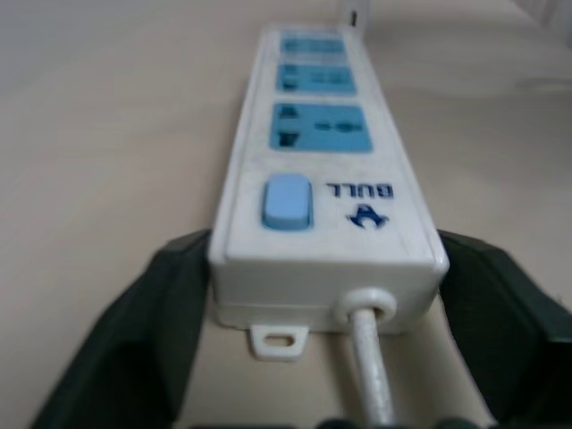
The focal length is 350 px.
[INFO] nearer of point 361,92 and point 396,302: Point 396,302.
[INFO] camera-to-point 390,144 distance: 117 millimetres.
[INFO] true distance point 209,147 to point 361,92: 74 millimetres.
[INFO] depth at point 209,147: 168 millimetres.
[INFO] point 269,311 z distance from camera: 95 millimetres.
